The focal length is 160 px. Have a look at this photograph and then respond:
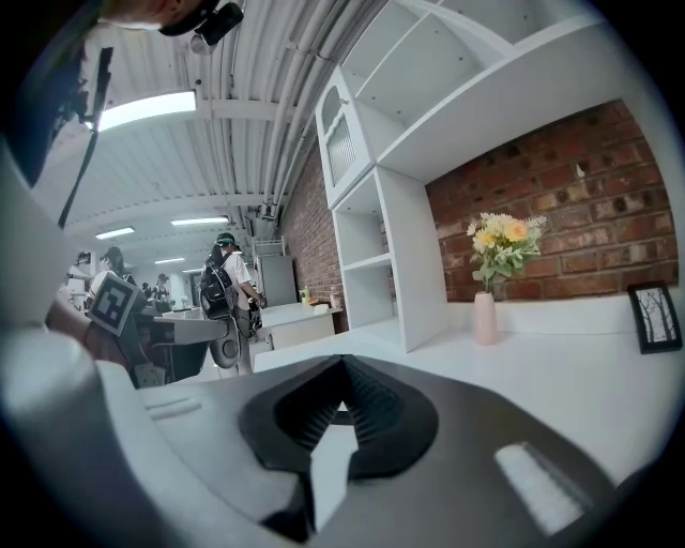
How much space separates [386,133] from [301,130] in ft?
4.764

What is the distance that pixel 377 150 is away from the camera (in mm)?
394

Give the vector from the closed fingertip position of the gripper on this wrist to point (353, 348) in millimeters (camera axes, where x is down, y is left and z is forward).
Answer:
(170, -40, 343)

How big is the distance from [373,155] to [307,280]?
73.08 inches

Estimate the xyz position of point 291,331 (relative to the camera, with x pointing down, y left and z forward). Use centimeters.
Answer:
(41.4, 36.2, 108.1)

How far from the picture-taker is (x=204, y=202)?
2.355 meters

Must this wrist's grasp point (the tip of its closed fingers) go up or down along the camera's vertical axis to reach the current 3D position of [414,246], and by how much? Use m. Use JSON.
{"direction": "up", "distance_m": 0.124}

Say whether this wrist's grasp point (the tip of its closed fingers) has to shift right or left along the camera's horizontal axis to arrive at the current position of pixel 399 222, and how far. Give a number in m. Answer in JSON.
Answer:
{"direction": "right", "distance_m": 0.155}

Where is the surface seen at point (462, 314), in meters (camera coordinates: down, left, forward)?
(0.127, -0.372, 0.424)

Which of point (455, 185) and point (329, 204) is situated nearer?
point (455, 185)

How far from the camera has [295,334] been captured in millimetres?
1090

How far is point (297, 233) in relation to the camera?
232.7 cm

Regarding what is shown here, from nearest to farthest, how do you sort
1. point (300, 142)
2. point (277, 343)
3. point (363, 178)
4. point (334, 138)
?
point (363, 178) < point (334, 138) < point (277, 343) < point (300, 142)

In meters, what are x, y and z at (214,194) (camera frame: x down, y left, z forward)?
(-1.487, 2.414, 2.391)

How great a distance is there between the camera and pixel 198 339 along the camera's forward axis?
0.520 ft

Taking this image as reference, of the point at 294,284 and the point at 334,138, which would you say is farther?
the point at 294,284

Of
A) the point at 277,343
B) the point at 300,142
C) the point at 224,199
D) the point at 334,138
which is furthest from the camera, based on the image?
the point at 224,199

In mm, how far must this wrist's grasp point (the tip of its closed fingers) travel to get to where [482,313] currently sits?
380

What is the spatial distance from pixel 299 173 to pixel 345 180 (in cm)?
198.1

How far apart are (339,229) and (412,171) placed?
0.328 meters

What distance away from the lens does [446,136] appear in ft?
0.892

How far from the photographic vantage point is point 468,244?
46.2 cm

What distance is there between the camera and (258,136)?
60.18 inches

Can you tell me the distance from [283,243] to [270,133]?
1.981 metres

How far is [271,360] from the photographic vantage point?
1.372ft

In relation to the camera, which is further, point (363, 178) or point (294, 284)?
point (294, 284)

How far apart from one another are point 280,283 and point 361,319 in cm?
208.5
